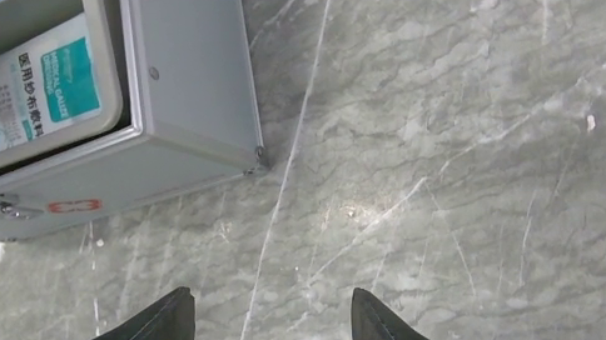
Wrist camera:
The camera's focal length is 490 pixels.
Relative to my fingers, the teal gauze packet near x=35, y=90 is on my left.
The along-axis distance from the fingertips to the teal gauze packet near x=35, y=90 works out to 145 millimeters.
